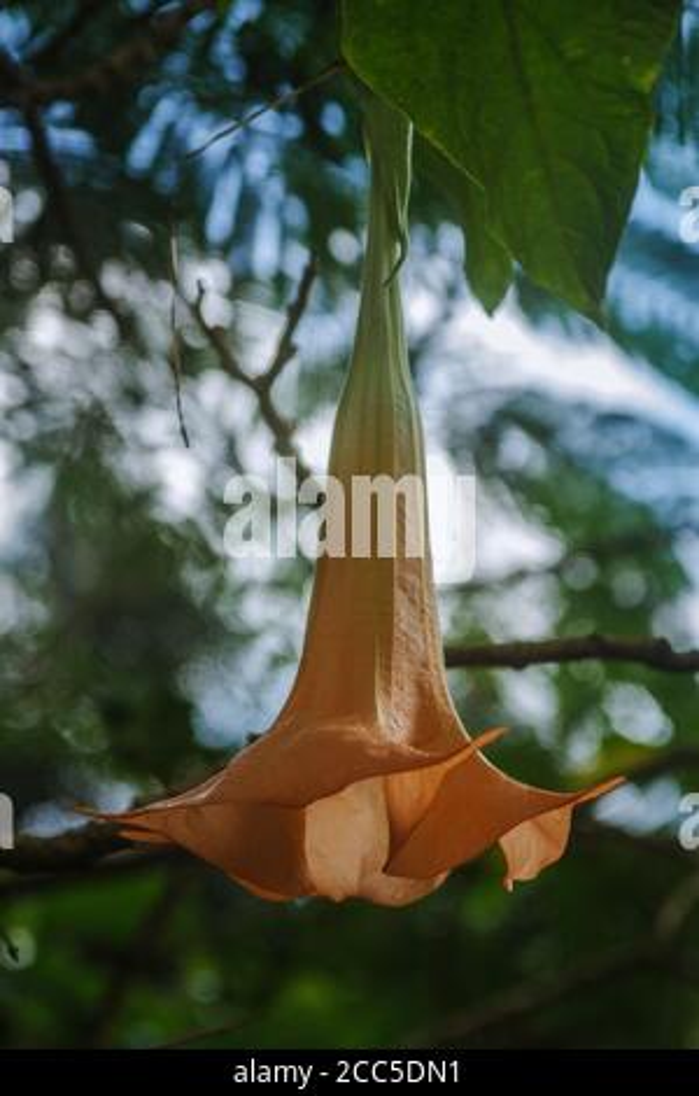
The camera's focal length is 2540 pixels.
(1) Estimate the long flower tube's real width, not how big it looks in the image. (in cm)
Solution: It measures about 15.6 centimeters.
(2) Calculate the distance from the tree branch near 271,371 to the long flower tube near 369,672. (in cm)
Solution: About 30.5 centimeters.
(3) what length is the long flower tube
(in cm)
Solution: About 25.0 centimeters, I think.
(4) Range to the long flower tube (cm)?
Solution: Roughly 82.6 centimeters from the viewpoint.
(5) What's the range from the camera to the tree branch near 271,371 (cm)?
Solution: The camera is 110.5 centimeters from the tree branch near 271,371.
